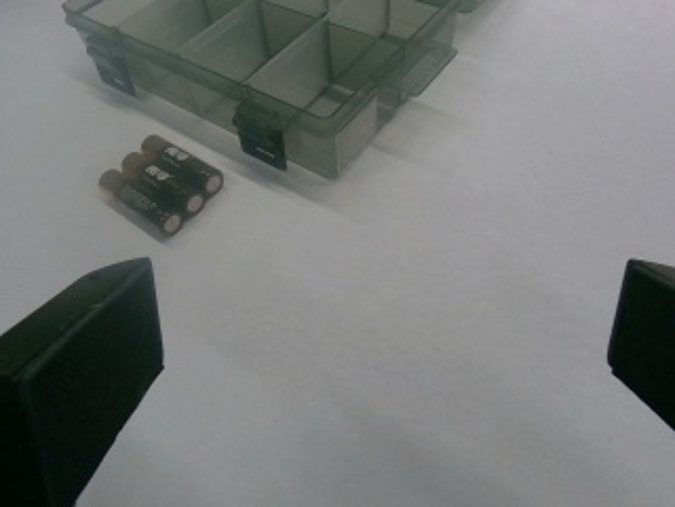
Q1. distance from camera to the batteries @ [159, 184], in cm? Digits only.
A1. 22.4

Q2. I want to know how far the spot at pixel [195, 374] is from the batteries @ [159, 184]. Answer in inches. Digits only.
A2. 3.8

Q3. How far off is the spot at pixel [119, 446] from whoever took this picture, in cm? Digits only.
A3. 17.3

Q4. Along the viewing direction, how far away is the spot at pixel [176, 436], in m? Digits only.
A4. 0.174

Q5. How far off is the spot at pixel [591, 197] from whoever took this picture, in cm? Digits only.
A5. 21.8

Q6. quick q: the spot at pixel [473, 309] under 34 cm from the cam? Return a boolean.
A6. True

